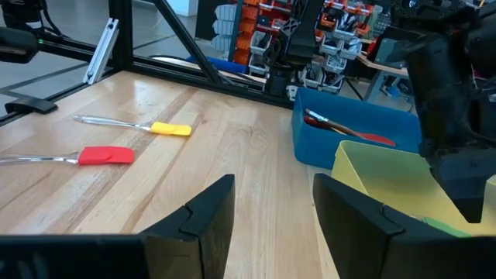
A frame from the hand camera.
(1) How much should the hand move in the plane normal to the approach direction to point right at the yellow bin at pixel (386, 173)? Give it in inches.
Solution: Right by 6.9 in, down by 4.0 in.
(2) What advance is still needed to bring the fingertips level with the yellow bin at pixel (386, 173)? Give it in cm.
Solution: About 20.6 cm.
